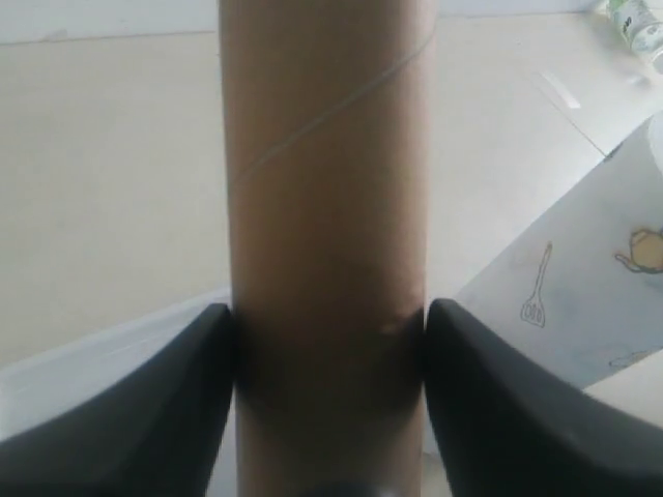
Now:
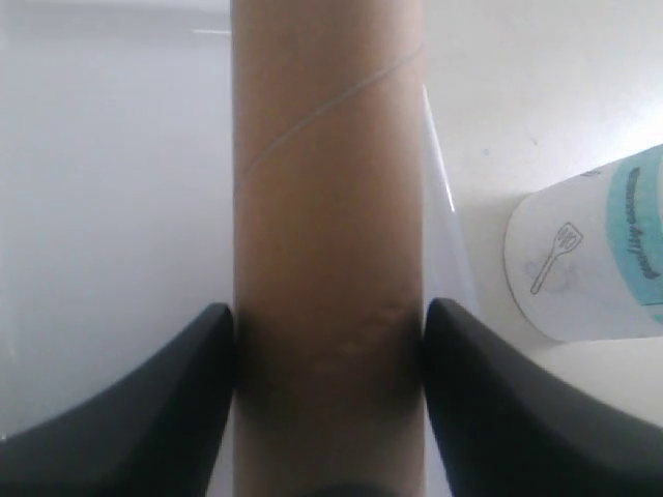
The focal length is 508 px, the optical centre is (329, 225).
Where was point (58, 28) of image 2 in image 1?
[48, 379]
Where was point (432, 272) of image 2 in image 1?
hidden
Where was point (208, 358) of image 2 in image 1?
on the gripper
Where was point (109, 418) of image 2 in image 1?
on the gripper
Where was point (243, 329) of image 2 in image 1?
on the gripper
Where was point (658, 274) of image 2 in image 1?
hidden
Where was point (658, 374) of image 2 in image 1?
hidden
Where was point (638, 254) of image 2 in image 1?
hidden
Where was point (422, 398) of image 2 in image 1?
on the gripper
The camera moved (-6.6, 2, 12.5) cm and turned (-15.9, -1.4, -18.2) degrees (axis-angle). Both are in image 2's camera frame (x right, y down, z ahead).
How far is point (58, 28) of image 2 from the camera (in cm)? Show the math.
Match in image 1: (48, 379)
Lens distortion: small
Without the rotation = (48, 379) rotated by (15.9, 1.4, 18.2) degrees = (58, 146)
Shift in y = 146 - 28 = 118 px
Pixels from centre = 146 - 225 = -79 px
Depth = (focal length * move down - pixels from centre * move ahead) / shift = (508 * 2 - (-79) * 12.5) / 118 = (1016 - (-987.5)) / 118 = 2003.5 / 118 = 17.0 cm
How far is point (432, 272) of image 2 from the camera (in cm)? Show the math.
Match in image 1: hidden, so can't triangulate
Depth by eye: about 23.0 cm
